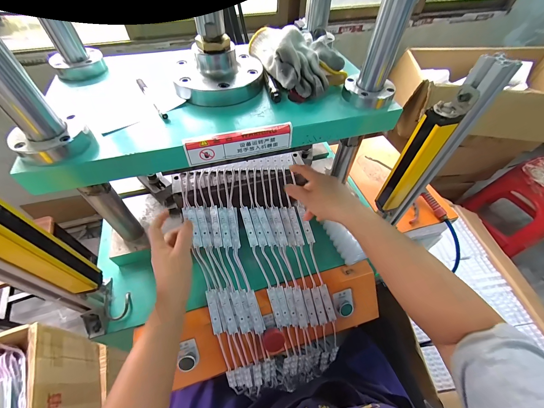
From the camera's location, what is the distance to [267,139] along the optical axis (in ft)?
1.110

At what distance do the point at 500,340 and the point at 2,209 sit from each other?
525 millimetres

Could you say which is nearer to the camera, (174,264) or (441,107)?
(441,107)

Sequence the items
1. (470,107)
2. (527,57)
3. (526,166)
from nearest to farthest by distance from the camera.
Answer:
(470,107) → (527,57) → (526,166)

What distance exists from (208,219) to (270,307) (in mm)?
197

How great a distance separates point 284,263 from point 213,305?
0.473 feet

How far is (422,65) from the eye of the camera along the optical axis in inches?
44.10

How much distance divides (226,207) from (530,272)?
6.034ft

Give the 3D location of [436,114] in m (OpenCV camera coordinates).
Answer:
(0.201, -0.109, 0.296)

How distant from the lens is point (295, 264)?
1.489 feet

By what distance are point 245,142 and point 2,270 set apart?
306 mm

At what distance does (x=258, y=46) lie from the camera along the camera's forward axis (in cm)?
40.5

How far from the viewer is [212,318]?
417 millimetres

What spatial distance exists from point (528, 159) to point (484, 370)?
143.6cm

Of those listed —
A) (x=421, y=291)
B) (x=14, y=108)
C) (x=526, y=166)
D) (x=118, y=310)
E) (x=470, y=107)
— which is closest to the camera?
(x=14, y=108)

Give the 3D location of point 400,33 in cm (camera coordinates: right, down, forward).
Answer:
(16.4, -21.7, 30.9)

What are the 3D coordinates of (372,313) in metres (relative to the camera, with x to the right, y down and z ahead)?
(0.205, 0.225, 0.494)

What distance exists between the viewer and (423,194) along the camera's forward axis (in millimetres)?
568

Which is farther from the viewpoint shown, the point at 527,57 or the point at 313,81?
the point at 527,57

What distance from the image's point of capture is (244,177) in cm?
48.0

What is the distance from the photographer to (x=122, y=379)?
0.961 feet

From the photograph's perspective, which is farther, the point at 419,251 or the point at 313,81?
the point at 313,81

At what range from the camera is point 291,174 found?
48.7 cm
